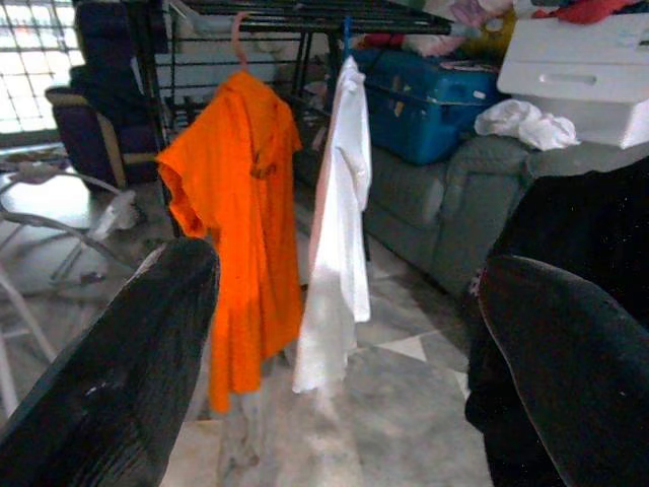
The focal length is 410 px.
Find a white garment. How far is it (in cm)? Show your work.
Pixel: (517, 119)
Edges: (483, 113), (576, 136)
Span in the image = √((576 - 483)² + (136 - 113)²) = 96 px
Real span ≈ 22.8 cm
Distance from the camera = focal length · real span / span in the image = 410 · 22.8 / 96 = 97.4 cm
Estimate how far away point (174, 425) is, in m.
0.075
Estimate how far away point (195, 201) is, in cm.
55.1
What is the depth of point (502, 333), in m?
0.092
